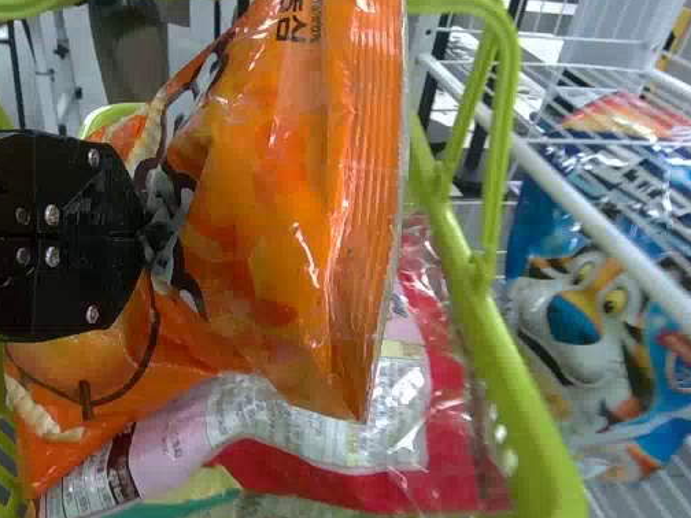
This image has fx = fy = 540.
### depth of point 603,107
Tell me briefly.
Depth: 50.6 cm.

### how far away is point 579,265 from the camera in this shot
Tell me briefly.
About 47.0 cm from the camera.

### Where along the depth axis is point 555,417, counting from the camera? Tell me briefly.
Its depth is about 47.3 cm.

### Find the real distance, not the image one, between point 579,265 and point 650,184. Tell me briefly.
~8.6 cm

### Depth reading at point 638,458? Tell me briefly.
I'd say 45.8 cm.

